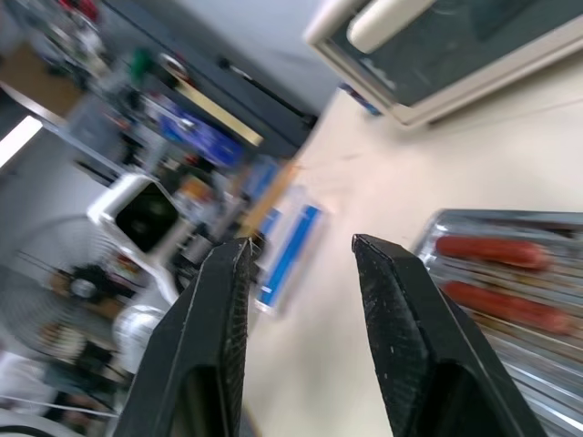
[INFO] pixel (532, 378) range from camera: 21.8 cm
[INFO] further back: pixel (553, 259) or pixel (481, 130): pixel (481, 130)
[INFO] estimated depth of pixel (480, 303): 26.8 cm
[INFO] pixel (534, 368) vs pixel (483, 238) nearer: pixel (534, 368)
[INFO] pixel (553, 259) / pixel (534, 368) distance: 7.4 cm
[INFO] distance between pixel (480, 303) and pixel (142, 187): 25.9 cm
[INFO] pixel (142, 187) camera range: 24.9 cm
